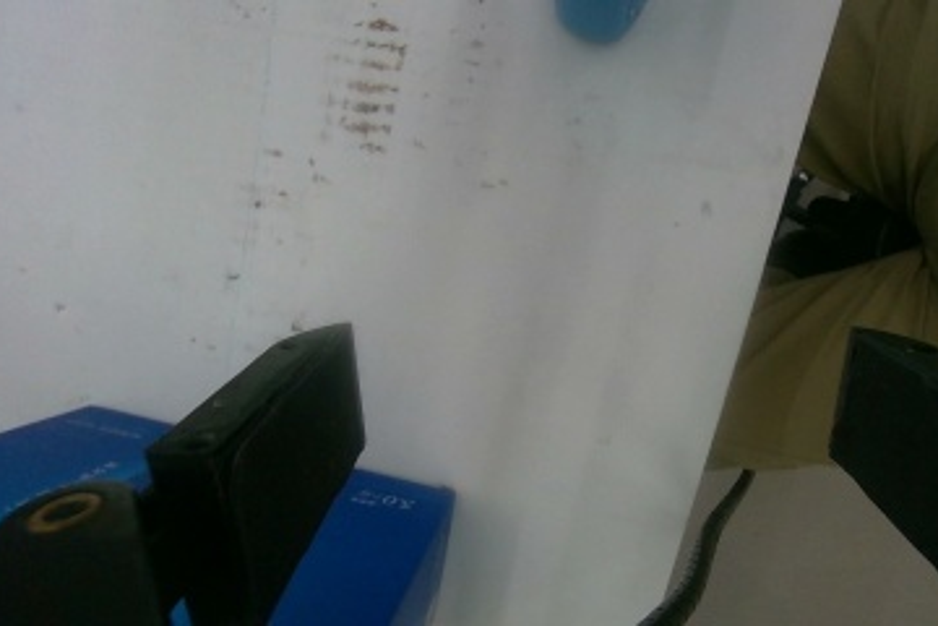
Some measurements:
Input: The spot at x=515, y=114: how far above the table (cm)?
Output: approx. 0.0 centimetres
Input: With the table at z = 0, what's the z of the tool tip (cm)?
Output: approx. 21.3 centimetres
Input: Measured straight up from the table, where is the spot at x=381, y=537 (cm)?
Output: approx. 6.1 centimetres
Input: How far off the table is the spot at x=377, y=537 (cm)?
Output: approx. 6.2 centimetres
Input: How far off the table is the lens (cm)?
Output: approx. 32.4 centimetres
